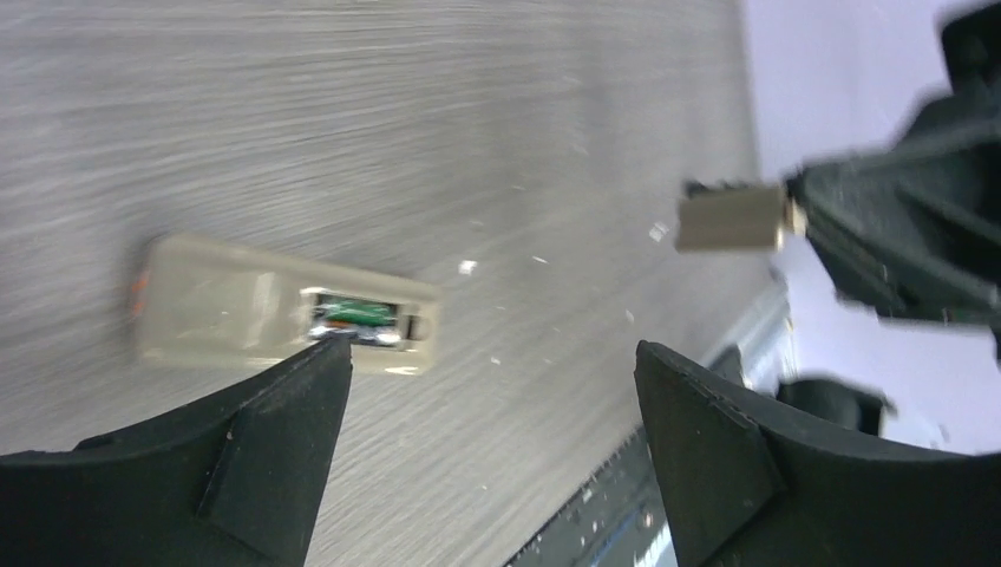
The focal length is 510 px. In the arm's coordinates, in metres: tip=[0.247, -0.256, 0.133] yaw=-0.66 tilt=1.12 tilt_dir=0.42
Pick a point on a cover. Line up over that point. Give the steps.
Cover: at (733, 219)
Where the gripper would land: (308, 332)
Gap right in the image ≈ 0.082 m
Gap up in the image ≈ 0.044 m
Image right, in the arm's axes = (cos(yaw), sin(yaw)) = (cos(-0.66), sin(-0.66)) = (0.790, -0.613)
Image up, in the arm's axes = (-sin(yaw), cos(yaw)) = (0.613, 0.790)
Move = gap right × image right + gap up × image up = 0.082 × (0.790, -0.613) + 0.044 × (0.613, 0.790) = (0.092, -0.016) m
Goal = tip + move = (0.247, -0.256) + (0.092, -0.016) = (0.339, -0.272) m
Distance to move = √(0.092² + (-0.016)²) = 0.093 m
Lined up before the move (within 0.02 m)? 0.093 ≥ 0.02, so no
